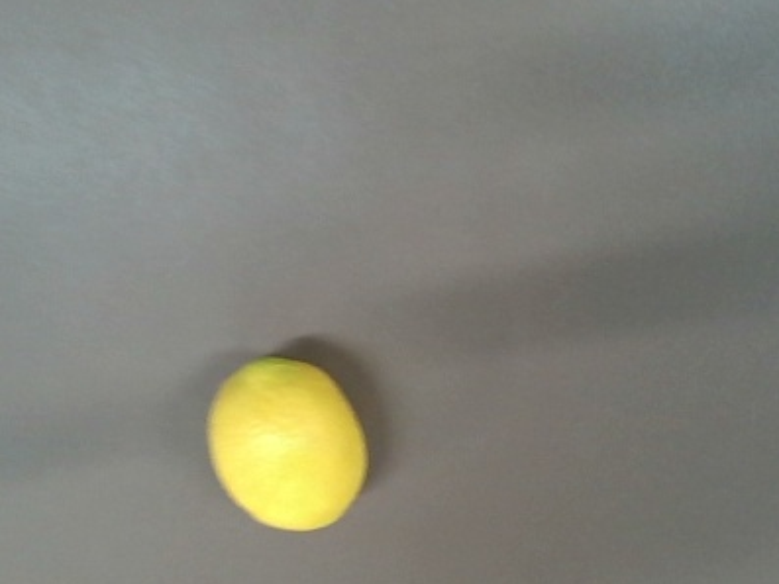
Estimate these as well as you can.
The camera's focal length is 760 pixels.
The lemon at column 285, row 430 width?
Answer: 7.2 cm
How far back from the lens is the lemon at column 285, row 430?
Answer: 33.4 cm
